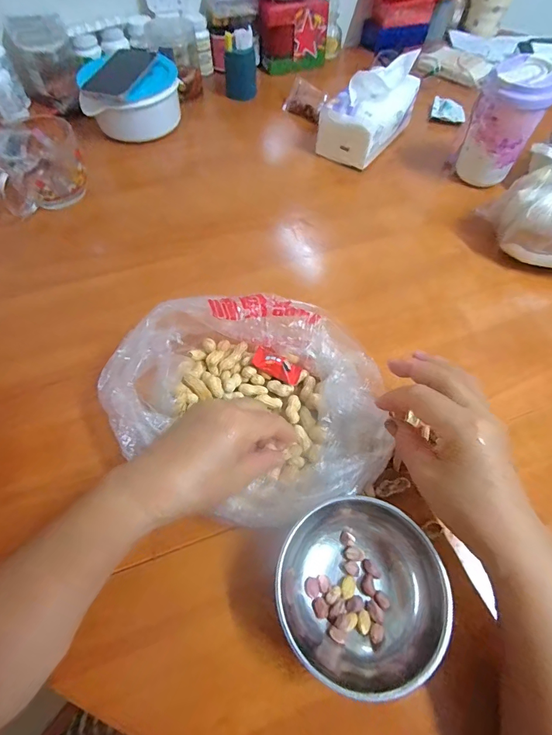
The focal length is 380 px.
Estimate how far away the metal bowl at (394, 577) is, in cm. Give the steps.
Edge pixels: (364, 496), (364, 702)
Physical size ≈ 15.2 cm
Size in the image = 702 − 496 = 206 px
Depth = focal length × physical size / size in the image = 380 × 15.2 / 206 = 28.0 cm
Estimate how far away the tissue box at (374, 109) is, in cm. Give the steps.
Edge pixels: (421, 50), (318, 155)
Physical size ≈ 22.7 cm
Size in the image = √((421 − 318)² + (155 − 50)²) = 147 px
Depth = focal length × physical size / size in the image = 380 × 22.7 / 147 = 58.7 cm
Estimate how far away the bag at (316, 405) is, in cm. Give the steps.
Edge pixels: (96, 390), (382, 390)
Physical size ≈ 26.0 cm
Size in the image = 382 − 96 = 286 px
Depth = focal length × physical size / size in the image = 380 × 26.0 / 286 = 34.5 cm
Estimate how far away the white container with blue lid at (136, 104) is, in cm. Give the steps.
Edge pixels: (78, 97), (179, 97)
Physical size ≈ 17.1 cm
Size in the image = 179 − 78 = 101 px
Depth = focal length × physical size / size in the image = 380 × 17.1 / 101 = 64.3 cm
